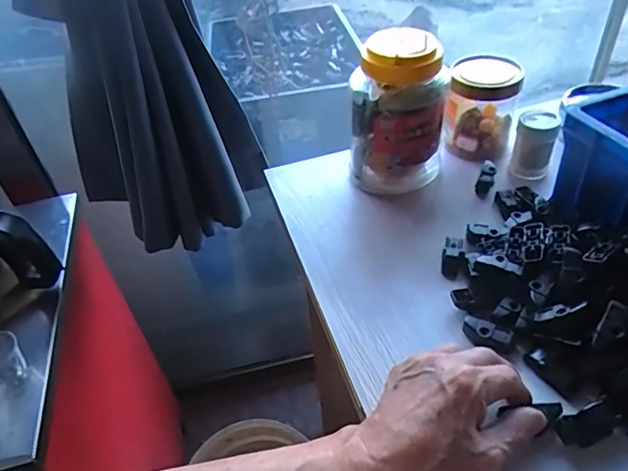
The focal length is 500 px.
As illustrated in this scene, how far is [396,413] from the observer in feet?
1.141

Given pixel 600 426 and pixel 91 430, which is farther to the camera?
pixel 91 430

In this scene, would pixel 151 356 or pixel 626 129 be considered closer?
pixel 626 129

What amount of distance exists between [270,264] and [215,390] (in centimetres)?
35.1

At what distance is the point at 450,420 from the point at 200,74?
1.598 feet

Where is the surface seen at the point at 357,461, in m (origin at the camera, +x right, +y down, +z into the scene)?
(0.029, 0.150, 0.330)

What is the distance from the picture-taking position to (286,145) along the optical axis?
128.7 centimetres

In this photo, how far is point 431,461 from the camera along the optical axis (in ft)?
1.060

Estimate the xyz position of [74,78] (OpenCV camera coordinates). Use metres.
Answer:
(-0.276, -0.182, 0.574)

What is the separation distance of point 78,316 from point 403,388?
60.5cm

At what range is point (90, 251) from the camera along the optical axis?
0.813m

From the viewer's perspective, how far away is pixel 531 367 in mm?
421

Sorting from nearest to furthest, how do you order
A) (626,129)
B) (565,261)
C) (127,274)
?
(565,261) < (626,129) < (127,274)

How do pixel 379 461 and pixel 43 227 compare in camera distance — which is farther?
pixel 43 227

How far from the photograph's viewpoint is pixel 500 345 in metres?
0.429

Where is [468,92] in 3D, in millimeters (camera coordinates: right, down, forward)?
(187, -173, 604)

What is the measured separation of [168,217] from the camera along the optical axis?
2.221 feet

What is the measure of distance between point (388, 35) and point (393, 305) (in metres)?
0.288

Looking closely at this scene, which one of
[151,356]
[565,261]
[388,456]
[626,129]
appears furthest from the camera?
[151,356]

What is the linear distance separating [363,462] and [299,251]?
265 millimetres

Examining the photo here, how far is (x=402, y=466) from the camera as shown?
1.064 feet

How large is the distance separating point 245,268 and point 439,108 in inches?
33.40

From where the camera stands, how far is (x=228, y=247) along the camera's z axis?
126.3 cm
